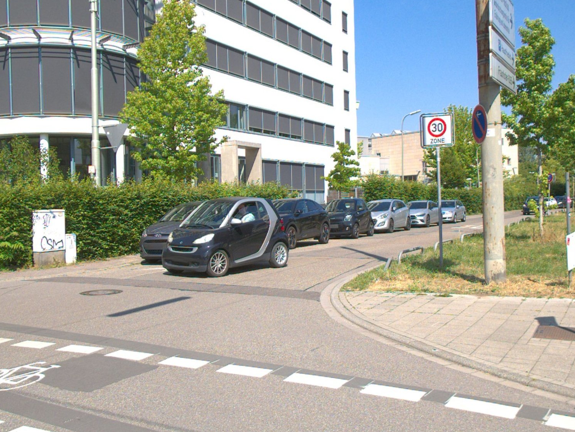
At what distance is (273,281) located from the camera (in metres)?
10.6

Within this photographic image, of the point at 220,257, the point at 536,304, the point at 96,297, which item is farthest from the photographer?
the point at 220,257

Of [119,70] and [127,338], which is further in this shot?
[119,70]

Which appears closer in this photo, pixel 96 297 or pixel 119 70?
pixel 96 297

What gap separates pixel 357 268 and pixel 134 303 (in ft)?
15.8

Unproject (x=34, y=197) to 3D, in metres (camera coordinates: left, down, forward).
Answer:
(6.23, -0.43, 15.16)

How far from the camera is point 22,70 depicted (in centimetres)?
2241

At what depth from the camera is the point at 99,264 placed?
14.6 meters

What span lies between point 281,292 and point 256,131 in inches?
1197

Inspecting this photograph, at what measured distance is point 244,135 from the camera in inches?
1495

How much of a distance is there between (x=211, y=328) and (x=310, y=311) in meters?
1.55

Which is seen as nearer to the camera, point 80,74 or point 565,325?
point 565,325

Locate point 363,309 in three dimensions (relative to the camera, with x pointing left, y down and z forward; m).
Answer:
(-0.97, 1.13, 8.02)

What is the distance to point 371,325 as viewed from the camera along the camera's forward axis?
7.29 metres

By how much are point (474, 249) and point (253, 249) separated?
206 inches

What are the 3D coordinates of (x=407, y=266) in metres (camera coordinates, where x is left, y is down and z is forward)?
(-2.12, 0.84, 11.12)

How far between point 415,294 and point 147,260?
7949 mm

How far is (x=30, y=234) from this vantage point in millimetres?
15289

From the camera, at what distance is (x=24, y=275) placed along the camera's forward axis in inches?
492

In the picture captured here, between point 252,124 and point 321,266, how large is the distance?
88.1 feet

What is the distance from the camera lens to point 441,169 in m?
65.0

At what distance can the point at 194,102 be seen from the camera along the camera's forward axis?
2190 cm

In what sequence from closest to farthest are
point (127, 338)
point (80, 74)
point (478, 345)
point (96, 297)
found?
point (478, 345), point (127, 338), point (96, 297), point (80, 74)
